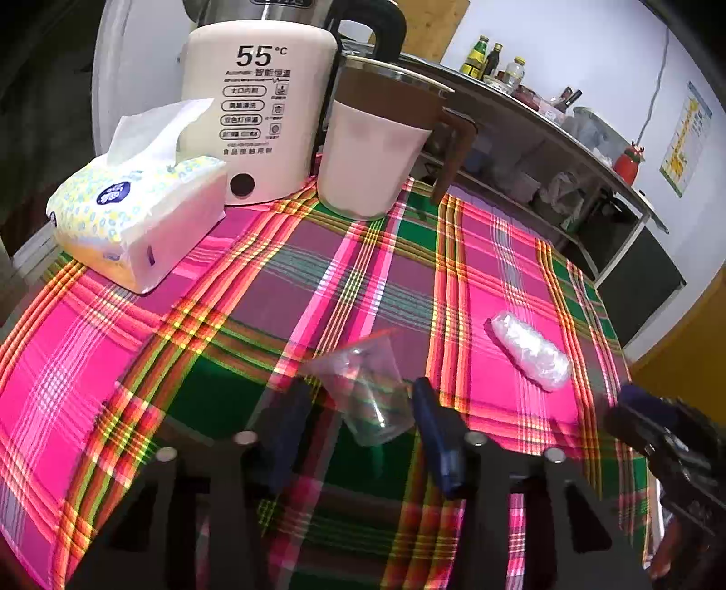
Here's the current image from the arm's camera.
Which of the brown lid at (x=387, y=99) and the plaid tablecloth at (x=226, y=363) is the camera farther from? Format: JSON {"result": "brown lid"}
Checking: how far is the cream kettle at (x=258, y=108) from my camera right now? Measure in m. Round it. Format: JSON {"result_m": 0.15}
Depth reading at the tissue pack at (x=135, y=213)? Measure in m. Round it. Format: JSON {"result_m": 0.10}
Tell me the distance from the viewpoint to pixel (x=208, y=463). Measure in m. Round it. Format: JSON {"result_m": 0.06}
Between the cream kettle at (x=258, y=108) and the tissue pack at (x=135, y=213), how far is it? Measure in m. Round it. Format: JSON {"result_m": 0.12}
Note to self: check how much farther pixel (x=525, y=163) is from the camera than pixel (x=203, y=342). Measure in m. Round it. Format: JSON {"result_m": 0.78}
